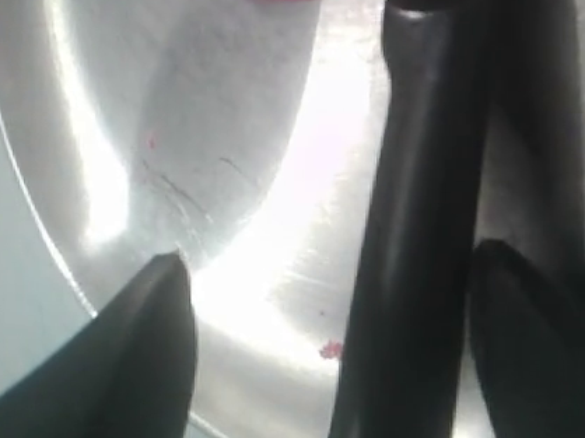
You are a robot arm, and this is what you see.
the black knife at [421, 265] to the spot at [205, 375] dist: 77 millimetres.
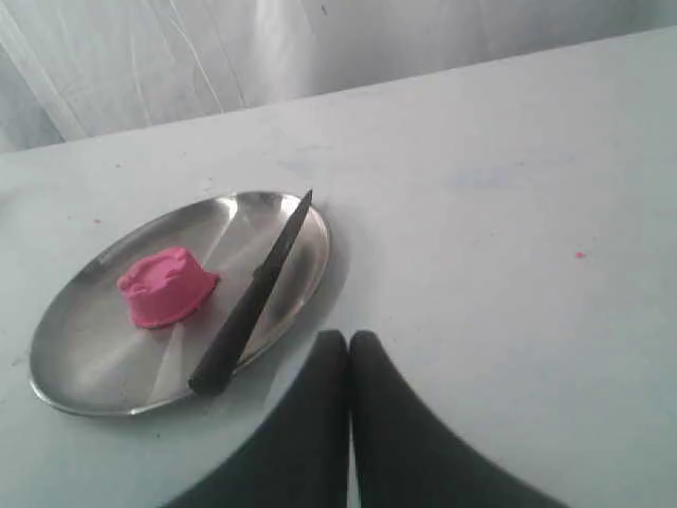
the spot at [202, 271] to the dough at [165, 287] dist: 37 millimetres.
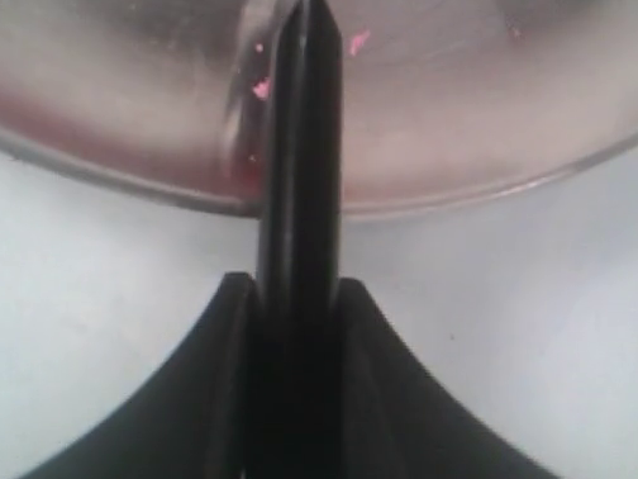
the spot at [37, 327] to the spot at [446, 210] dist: 90 millimetres.
